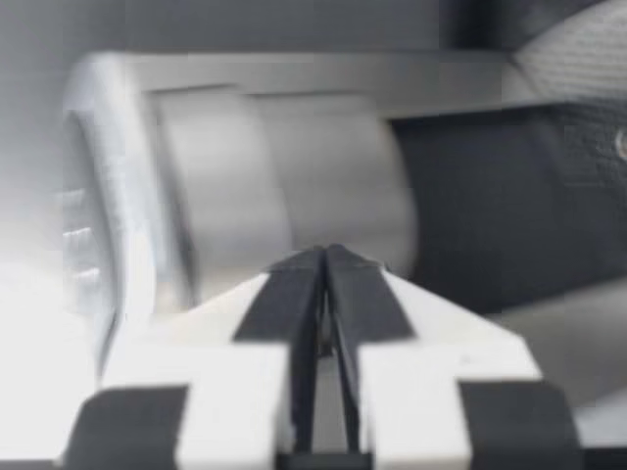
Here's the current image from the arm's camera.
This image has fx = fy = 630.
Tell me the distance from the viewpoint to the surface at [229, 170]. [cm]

Close to 21.7 centimeters.

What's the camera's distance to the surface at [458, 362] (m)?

It's about 0.065 meters away.

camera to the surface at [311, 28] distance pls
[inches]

Roughly 23.5 inches.

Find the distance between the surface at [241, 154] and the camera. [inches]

8.7 inches.

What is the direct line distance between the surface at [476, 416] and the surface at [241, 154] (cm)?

It's about 17.7 centimeters.

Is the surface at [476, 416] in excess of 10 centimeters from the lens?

No

